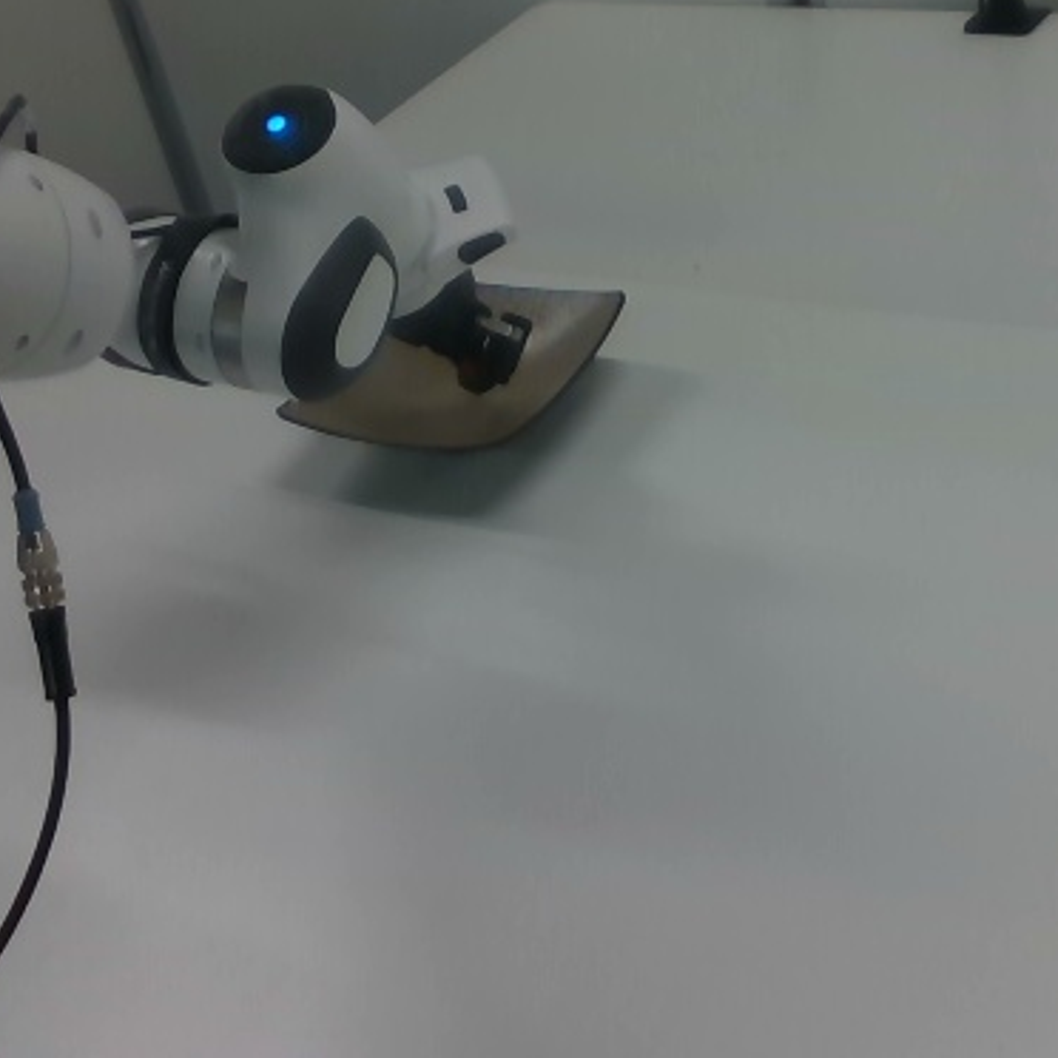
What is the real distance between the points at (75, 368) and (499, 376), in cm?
49.8
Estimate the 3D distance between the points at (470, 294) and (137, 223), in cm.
23.7
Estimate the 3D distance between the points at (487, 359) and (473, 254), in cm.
14.6
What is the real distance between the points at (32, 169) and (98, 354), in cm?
9.5
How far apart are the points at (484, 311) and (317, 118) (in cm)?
24.7
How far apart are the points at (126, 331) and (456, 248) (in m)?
0.213
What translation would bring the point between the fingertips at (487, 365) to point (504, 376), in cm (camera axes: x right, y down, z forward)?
1.4, 0.9, -1.8
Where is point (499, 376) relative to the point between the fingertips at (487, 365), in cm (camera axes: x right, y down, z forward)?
1.1, 0.9, -2.5
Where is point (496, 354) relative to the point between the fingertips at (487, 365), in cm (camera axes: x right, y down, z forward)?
1.2, -0.8, -5.8
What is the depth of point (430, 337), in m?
1.178
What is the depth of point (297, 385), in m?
1.006
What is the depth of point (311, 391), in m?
1.015
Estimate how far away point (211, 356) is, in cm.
100.8
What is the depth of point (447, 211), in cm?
111.4
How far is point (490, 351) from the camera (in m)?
1.261
